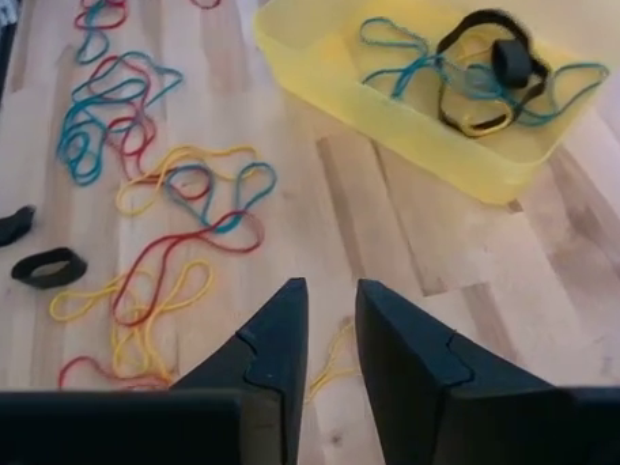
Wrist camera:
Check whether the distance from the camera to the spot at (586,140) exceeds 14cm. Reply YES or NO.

YES

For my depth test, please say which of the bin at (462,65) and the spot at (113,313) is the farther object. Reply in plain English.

The bin at (462,65) lies farther out.

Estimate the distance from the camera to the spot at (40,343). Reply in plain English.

It's about 33cm away.

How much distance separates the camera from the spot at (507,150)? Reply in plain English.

Roughly 34cm from the viewpoint.

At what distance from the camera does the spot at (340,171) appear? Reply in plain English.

About 36cm.

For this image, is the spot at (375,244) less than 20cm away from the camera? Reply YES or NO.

NO

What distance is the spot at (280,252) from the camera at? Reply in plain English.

Approximately 34cm.

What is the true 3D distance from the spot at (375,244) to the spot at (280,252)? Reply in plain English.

Straight line: 7cm.

